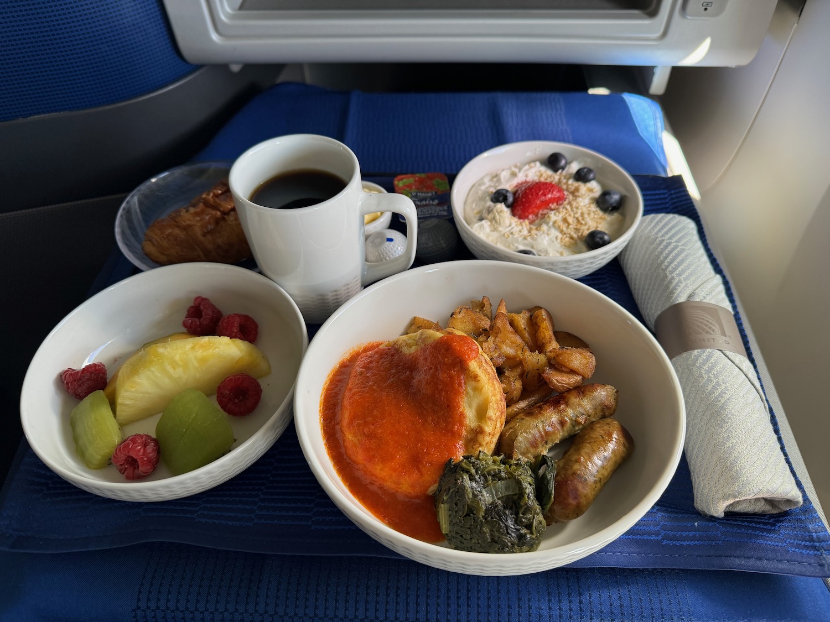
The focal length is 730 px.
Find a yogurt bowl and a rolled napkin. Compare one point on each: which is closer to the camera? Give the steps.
Yogurt bowl: pixel (531, 169), depth ≈ 47.9 cm
Rolled napkin: pixel (709, 373), depth ≈ 36.7 cm
Compare the depths: 36.7 < 47.9
Answer: rolled napkin
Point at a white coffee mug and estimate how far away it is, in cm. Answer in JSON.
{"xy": [315, 229], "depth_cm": 35.4}
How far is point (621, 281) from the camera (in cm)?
44.1
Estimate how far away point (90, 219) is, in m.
0.566
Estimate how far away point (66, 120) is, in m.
0.529
